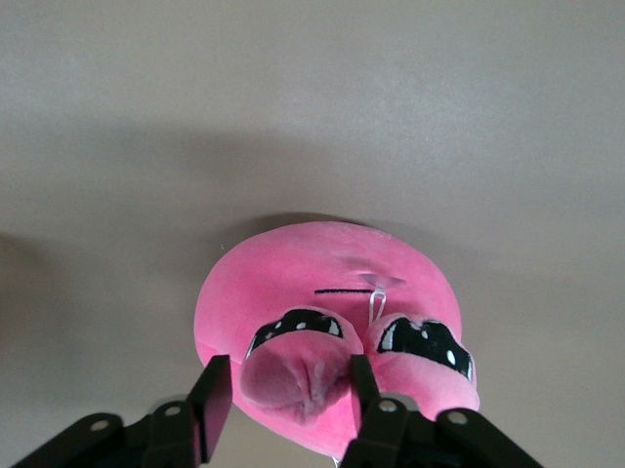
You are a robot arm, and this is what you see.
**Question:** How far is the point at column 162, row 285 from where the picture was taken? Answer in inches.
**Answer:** 13.3 in

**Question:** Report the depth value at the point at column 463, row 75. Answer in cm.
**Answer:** 28.9 cm

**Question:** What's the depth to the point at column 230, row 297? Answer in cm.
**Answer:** 23.0 cm

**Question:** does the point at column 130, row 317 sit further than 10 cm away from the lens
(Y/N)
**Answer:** Y

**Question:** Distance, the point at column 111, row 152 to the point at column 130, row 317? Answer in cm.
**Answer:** 14.9 cm

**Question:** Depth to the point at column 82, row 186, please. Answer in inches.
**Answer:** 12.4 in

